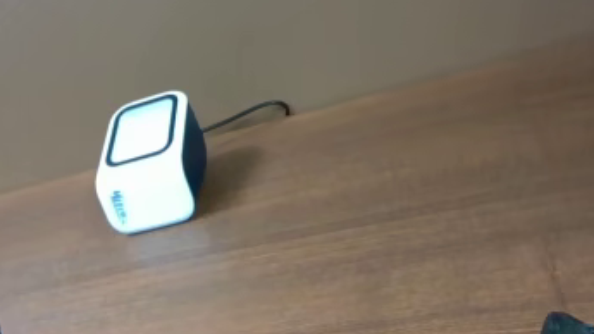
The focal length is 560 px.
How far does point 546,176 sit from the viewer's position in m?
0.404

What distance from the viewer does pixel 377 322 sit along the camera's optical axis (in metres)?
0.342

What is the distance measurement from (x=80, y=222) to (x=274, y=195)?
0.225 metres

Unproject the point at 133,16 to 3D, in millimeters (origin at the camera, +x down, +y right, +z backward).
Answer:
(-164, -178, -590)

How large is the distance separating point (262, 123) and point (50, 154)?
280 millimetres

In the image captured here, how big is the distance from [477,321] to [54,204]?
502 millimetres

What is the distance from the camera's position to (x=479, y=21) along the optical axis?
0.565 meters

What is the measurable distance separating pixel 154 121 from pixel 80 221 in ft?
0.477

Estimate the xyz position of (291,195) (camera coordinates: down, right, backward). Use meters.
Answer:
(0.024, -0.005, -0.492)

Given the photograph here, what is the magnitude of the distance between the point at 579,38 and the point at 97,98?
0.527m

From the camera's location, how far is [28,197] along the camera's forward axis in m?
0.688

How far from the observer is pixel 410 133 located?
20.30 inches

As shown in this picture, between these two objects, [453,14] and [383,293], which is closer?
[383,293]

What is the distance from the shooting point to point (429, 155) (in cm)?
47.5

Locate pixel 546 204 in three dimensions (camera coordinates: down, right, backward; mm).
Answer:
(24, 165, -381)

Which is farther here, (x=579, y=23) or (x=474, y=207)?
(x=579, y=23)

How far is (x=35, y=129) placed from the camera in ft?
2.218

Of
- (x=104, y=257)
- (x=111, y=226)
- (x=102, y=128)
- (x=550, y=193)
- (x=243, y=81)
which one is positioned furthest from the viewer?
(x=102, y=128)

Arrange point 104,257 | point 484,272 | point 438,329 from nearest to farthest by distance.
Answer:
1. point 438,329
2. point 484,272
3. point 104,257

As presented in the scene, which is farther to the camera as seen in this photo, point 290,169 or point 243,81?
point 243,81

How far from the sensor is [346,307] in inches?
14.19

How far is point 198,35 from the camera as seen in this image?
596 mm

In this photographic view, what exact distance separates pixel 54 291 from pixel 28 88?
28.2 centimetres
